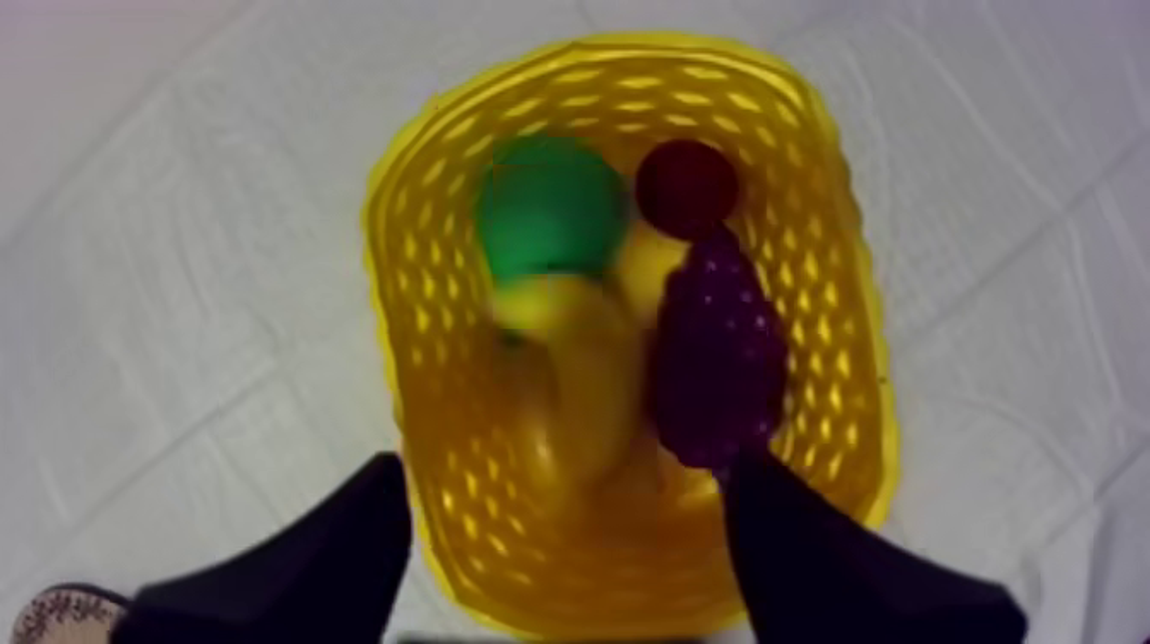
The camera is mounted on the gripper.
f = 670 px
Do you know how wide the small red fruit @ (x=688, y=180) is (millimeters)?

About 47 mm across.

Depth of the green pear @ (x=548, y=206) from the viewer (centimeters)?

It's about 27.4 cm away.

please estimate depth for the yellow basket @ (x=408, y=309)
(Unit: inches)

About 9.5 in from the camera.

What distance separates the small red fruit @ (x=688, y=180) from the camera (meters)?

Somewhere near 0.297 m.

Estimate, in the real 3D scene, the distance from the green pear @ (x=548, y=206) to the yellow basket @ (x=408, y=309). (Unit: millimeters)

Straight line: 74 mm.

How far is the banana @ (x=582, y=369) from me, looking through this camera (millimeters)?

285 mm or so.

